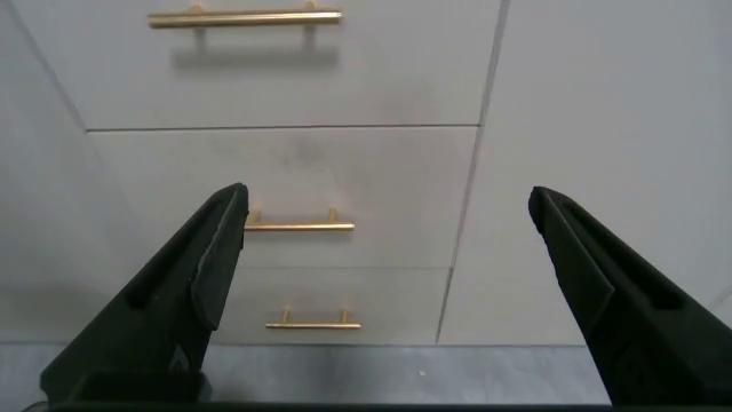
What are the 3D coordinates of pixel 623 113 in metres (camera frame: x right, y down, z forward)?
(0.263, -0.093, 0.378)

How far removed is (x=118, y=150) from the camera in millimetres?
401

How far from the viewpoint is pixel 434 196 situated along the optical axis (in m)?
0.460

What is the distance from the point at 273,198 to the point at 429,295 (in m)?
0.316

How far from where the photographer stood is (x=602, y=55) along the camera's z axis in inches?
13.21

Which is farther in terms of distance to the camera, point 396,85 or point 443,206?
point 443,206

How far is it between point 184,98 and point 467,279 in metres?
0.461

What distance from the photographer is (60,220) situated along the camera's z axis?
0.482 m

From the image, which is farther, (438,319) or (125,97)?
(438,319)

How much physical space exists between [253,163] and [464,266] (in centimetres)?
33.9

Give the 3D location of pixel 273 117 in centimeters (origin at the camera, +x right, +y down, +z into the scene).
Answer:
(-9.1, -8.8, 37.6)

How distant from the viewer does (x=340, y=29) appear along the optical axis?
0.317 meters

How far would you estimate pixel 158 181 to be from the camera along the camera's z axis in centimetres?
43.2

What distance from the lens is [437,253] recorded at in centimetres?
54.1

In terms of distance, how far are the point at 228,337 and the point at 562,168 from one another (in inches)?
25.92

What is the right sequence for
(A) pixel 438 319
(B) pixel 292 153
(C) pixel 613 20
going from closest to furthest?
(C) pixel 613 20 < (B) pixel 292 153 < (A) pixel 438 319

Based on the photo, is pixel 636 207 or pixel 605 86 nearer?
pixel 605 86

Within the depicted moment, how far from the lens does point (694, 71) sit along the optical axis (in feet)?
1.136

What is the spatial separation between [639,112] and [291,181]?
37.4 cm

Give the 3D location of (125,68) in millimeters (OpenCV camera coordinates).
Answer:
(-216, -124, 336)

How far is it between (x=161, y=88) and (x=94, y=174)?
0.515 ft

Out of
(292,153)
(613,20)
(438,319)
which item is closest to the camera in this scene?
(613,20)

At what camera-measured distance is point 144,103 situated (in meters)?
0.361
